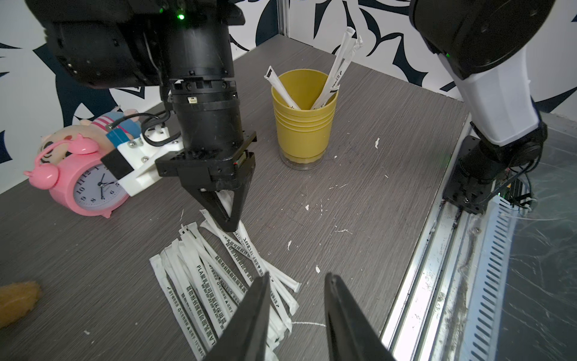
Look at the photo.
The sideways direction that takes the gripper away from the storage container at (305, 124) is left.
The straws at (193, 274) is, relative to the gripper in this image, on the left.
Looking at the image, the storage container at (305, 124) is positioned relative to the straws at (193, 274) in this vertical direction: up.
